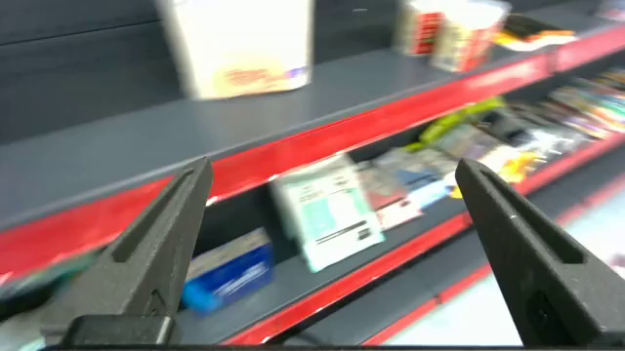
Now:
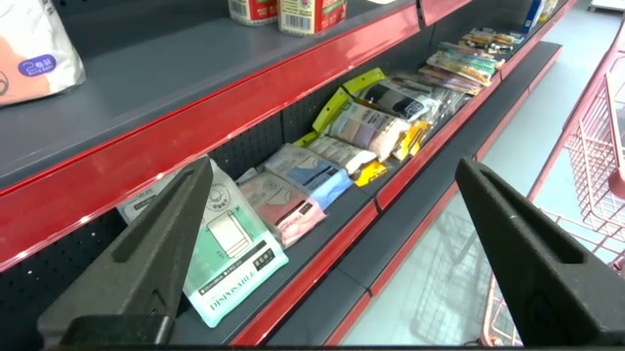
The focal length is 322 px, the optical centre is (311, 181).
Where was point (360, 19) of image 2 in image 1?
[498, 64]
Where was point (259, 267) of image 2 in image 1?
[360, 238]
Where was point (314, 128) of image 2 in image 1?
[423, 138]
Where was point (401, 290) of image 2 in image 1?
[469, 308]
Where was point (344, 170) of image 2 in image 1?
[443, 180]
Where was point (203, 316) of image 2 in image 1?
[308, 263]
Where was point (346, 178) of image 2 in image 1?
[443, 188]
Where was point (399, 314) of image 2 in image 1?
[462, 329]
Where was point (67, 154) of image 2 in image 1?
[310, 126]
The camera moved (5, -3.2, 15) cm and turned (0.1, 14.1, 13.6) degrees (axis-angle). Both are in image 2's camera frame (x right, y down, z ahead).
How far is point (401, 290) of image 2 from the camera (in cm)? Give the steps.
In image 1: (469, 308)
Lens distortion: small
With the camera's turn undone = (469, 308) rotated by (-0.1, -14.1, -13.6) degrees = (403, 269)
Shift in y = 269 − 290 = -21 px
Pixels from centre = 269 − 181 = 88 px
Depth = (focal length × move down − pixels from centre × move ahead) / shift = (322 × (-3.2) − 88 × 15) / (-21) = (-1030.4 − 1320) / (-21) = -2350.4 / (-21) = 111.9 cm
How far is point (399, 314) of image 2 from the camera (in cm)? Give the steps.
In image 1: (462, 329)
Lens distortion: small
With the camera's turn undone = (462, 329) rotated by (-0.1, -14.1, -13.6) degrees = (401, 289)
Shift in y = 289 − 314 = -25 px
Pixels from centre = 289 − 181 = 108 px
Depth = (focal length × move down − pixels from centre × move ahead) / shift = (322 × (-3.2) − 108 × 15) / (-25) = (-1030.4 − 1620) / (-25) = -2650.4 / (-25) = 106.0 cm
